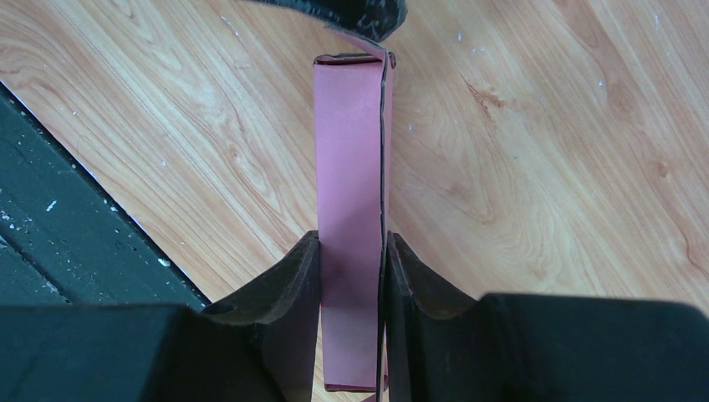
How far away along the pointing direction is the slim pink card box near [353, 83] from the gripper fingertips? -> About 17 mm.
